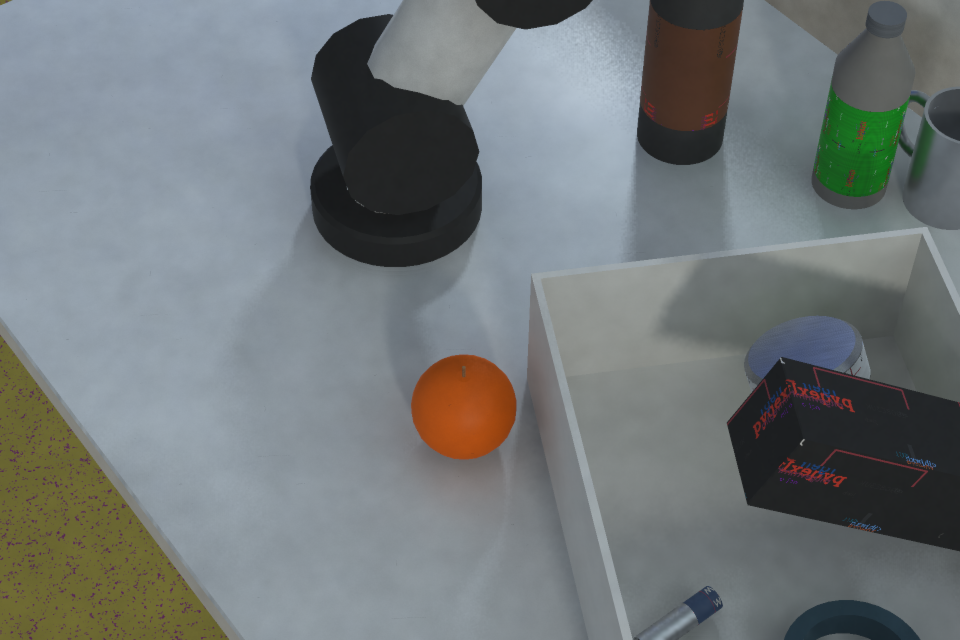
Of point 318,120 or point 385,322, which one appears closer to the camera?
point 385,322

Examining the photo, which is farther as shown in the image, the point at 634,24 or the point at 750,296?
the point at 634,24

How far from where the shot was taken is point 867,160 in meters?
1.450

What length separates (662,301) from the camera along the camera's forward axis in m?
1.318

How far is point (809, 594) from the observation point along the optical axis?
123.8 cm

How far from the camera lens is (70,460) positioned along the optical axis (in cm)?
219.5

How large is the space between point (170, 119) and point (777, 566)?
675 mm

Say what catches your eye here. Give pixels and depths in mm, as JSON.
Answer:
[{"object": "bottle", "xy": [865, 112], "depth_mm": 1411}]

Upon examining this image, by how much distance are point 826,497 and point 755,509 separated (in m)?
0.165

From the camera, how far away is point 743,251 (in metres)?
1.295

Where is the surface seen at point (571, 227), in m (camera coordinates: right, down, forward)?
(0.077, -0.078, 1.477)

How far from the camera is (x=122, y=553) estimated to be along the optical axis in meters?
2.105

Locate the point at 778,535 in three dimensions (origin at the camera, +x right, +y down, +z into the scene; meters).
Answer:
(0.215, 0.155, 1.270)

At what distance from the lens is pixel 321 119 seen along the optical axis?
1562 millimetres

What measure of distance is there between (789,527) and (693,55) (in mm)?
402

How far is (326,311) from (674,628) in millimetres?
398

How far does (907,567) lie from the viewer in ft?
4.112

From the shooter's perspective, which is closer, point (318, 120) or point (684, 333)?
point (684, 333)
